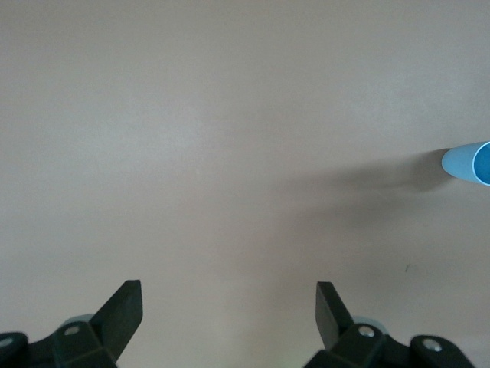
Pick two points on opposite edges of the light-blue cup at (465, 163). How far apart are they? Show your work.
Real span: about 6.5 cm
Endpoints: (465, 145), (465, 179)
Apparent span = 179 - 145 = 34 px
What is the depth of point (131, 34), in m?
0.584
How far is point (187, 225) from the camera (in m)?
0.631
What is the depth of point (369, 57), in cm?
58.2
